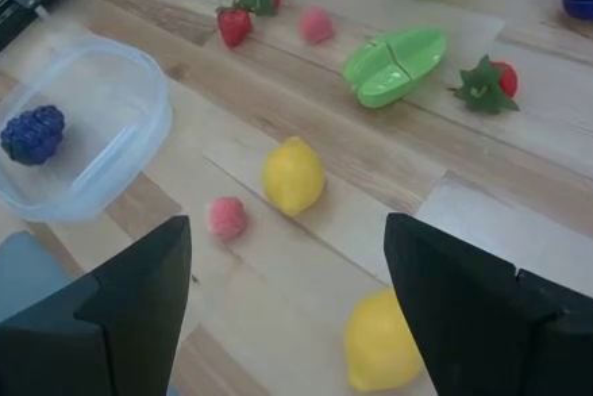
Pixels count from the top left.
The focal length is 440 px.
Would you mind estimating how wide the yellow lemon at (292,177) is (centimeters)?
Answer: 4.5
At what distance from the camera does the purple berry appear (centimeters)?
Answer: 39.7
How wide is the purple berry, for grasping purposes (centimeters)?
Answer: 5.8
